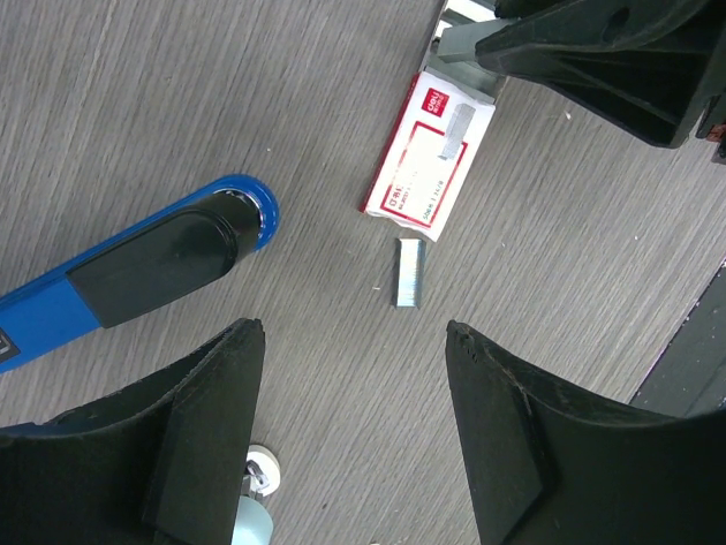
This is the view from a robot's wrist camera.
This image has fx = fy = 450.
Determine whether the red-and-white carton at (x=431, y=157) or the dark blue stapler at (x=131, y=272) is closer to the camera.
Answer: the dark blue stapler
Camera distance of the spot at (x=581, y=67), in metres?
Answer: 0.148 m
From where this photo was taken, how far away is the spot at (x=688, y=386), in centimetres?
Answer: 27.3 cm
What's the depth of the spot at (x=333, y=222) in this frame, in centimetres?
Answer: 22.1 cm
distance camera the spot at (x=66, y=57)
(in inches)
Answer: 7.4 in
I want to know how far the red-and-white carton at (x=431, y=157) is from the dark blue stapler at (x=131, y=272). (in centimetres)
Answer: 13.3 cm
